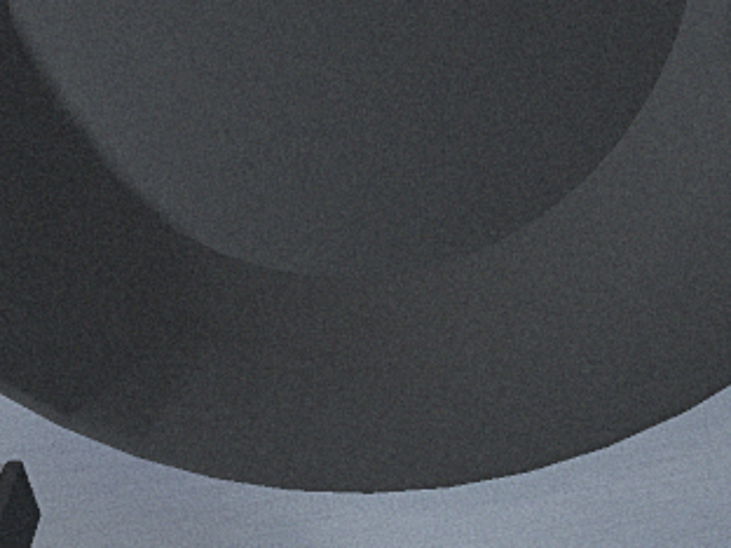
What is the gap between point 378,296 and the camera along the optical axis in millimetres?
170

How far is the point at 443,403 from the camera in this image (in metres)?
0.17

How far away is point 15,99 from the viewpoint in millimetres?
147

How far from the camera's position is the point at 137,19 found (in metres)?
0.14

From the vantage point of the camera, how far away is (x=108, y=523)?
22.1 centimetres

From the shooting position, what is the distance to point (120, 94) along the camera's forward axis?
14.9cm

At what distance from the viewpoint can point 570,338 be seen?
0.17 meters

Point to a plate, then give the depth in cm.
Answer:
(357,94), 14.8 cm

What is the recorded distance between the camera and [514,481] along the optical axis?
8.22 inches
